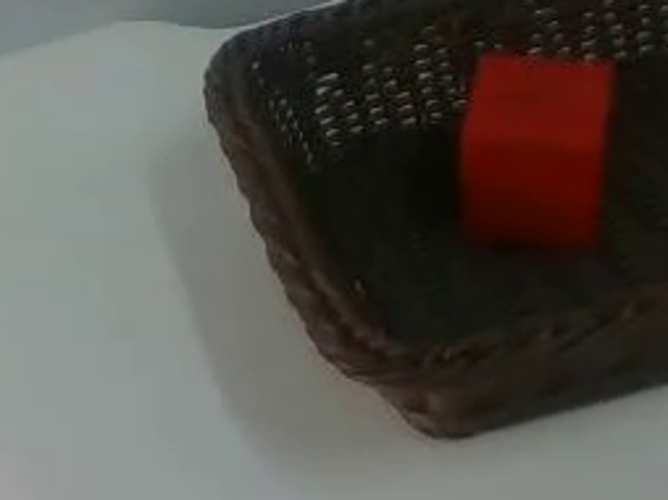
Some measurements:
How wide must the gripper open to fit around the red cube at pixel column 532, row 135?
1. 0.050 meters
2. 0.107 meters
1
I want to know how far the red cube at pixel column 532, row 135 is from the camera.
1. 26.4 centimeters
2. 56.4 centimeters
2
